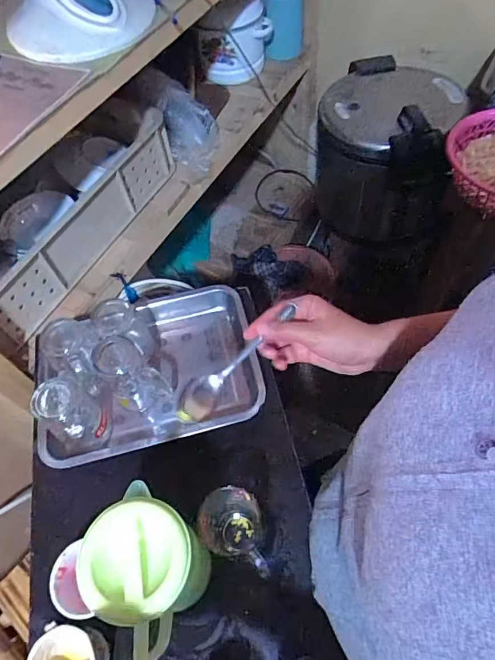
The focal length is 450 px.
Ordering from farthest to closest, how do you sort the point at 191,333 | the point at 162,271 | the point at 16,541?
the point at 162,271 → the point at 16,541 → the point at 191,333

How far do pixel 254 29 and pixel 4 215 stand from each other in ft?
2.717

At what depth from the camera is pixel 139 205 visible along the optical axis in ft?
3.317

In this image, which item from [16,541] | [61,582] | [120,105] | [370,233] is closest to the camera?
[61,582]

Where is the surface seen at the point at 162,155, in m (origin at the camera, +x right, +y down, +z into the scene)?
(-0.192, -0.397, 1.016)

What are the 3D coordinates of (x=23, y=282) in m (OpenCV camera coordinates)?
(-0.409, -0.087, 0.816)

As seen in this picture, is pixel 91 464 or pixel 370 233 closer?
pixel 91 464

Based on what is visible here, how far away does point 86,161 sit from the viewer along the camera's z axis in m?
1.014

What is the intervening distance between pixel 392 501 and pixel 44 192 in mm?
934

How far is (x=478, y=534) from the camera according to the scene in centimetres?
22.8

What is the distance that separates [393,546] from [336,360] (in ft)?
0.660

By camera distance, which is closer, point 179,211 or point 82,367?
point 82,367

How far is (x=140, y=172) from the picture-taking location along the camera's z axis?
3.247 feet

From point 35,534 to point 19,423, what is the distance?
285 millimetres

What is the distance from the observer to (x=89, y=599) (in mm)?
417

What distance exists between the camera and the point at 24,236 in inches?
36.13

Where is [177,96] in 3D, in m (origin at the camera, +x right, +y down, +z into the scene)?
(-0.172, -0.571, 1.094)

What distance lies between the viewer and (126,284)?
0.976 metres

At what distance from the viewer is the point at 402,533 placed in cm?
26.9

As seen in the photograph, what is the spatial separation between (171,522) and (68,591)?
21.3cm

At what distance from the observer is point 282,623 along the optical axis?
57.2 centimetres

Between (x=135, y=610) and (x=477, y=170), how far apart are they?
0.897m

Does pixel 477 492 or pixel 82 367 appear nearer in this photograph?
pixel 477 492
